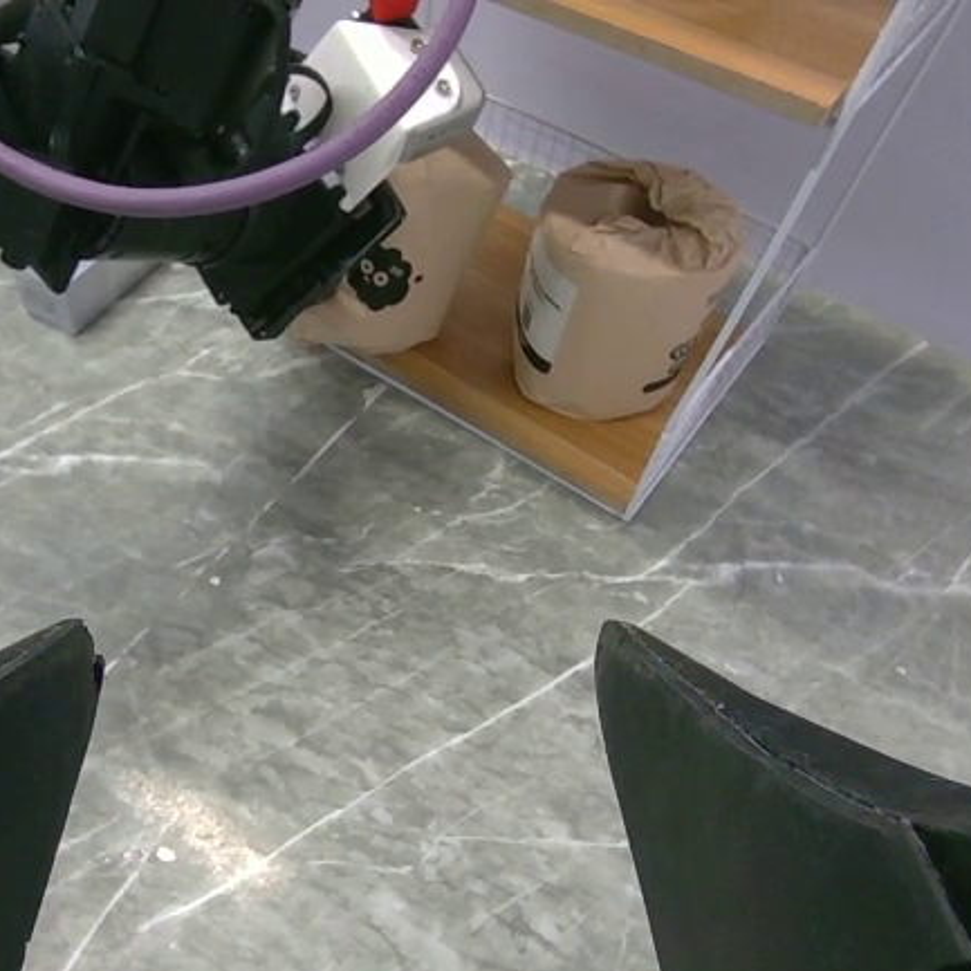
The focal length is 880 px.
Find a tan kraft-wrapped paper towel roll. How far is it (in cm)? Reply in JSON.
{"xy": [637, 241], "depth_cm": 44.5}
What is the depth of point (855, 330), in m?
0.616
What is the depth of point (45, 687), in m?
0.127
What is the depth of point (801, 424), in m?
0.562
